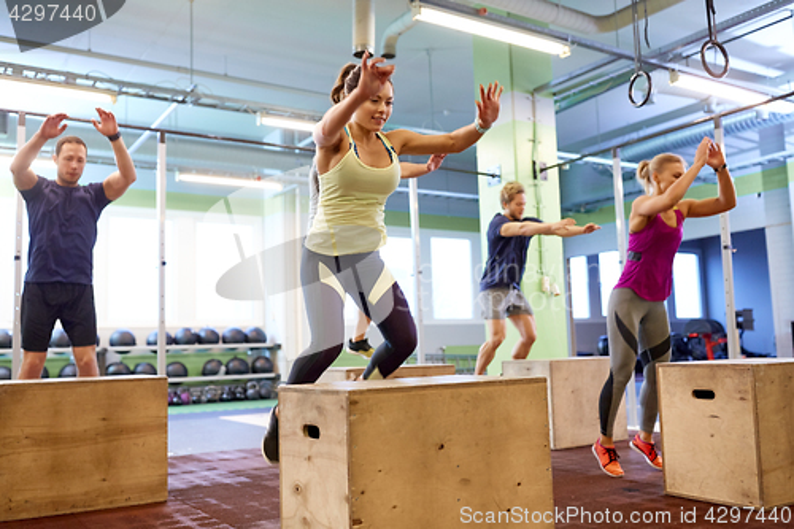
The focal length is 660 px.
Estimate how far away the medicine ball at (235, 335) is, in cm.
1076.6
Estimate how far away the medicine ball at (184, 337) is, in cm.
1025.0
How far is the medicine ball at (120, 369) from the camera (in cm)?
929.7
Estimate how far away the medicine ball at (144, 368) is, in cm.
975.8
